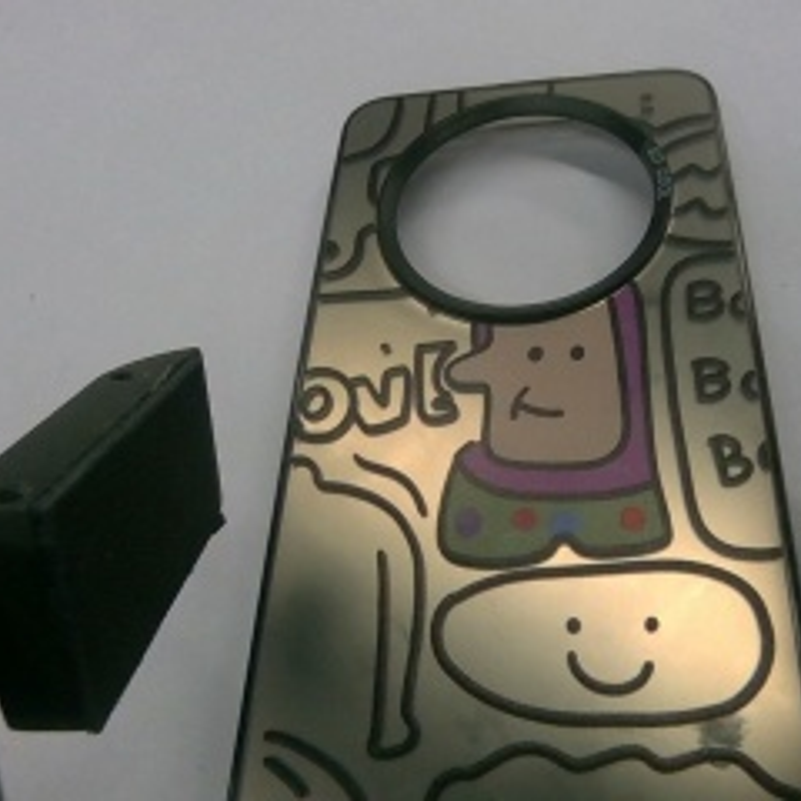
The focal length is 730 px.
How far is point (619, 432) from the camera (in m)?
0.114
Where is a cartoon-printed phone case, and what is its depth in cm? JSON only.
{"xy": [528, 642], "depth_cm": 10.1}
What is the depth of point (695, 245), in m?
0.129
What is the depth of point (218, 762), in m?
0.109
